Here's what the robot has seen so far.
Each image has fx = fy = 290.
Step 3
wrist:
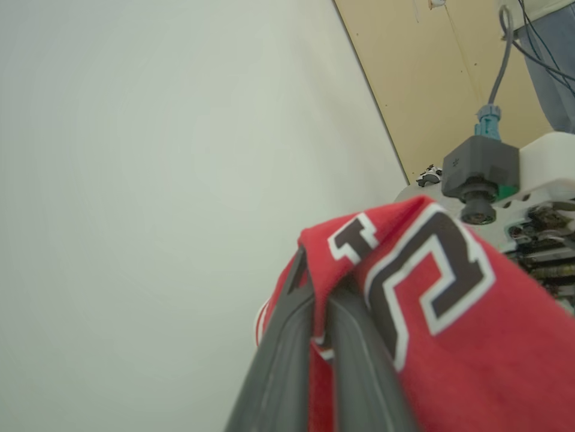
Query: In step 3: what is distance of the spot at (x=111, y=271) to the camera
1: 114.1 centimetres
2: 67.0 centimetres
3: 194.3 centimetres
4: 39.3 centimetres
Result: 2: 67.0 centimetres
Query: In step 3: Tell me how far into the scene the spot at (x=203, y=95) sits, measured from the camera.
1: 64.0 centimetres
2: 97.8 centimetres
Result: 2: 97.8 centimetres
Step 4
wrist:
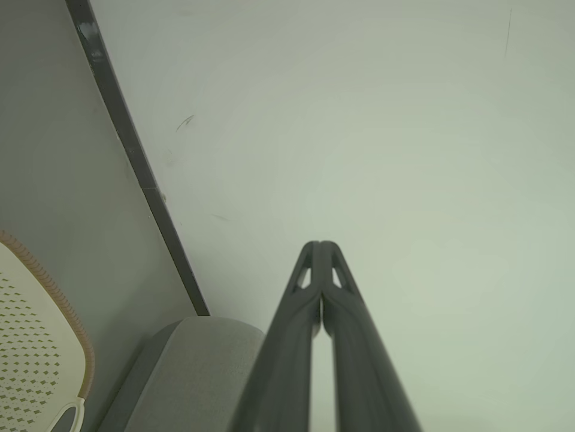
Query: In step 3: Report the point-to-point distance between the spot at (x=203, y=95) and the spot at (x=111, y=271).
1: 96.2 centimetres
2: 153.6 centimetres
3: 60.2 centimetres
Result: 3: 60.2 centimetres
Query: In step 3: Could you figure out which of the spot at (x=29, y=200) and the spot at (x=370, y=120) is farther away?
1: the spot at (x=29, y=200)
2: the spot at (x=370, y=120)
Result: 2: the spot at (x=370, y=120)
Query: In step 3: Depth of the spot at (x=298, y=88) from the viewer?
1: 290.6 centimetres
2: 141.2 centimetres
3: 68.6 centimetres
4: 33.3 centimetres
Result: 2: 141.2 centimetres
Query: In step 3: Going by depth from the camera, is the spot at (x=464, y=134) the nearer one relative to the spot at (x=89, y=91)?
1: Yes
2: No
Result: 2: No
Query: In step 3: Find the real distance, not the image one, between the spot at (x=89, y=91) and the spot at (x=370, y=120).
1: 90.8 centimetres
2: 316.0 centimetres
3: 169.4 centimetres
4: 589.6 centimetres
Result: 3: 169.4 centimetres
